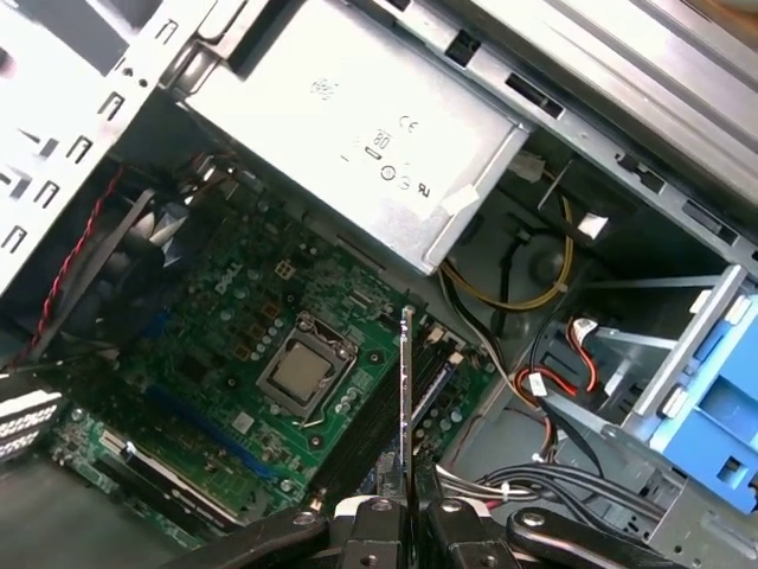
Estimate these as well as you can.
- From the camera's view, to catch the blue drive bracket before it topples sideways into the processor socket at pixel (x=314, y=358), put the support on its left or right side?
- Left.
- If the camera may only move in a straight line, which of the processor socket or the blue drive bracket is the longer trip to bump?
- The processor socket.
- If the gripper traveled in a straight line from the camera to each object, which trip would be longer, the processor socket or the blue drive bracket?
- The processor socket.
- Would a robot that believes the blue drive bracket is further left than the processor socket in this view be mistaken?
- Yes.
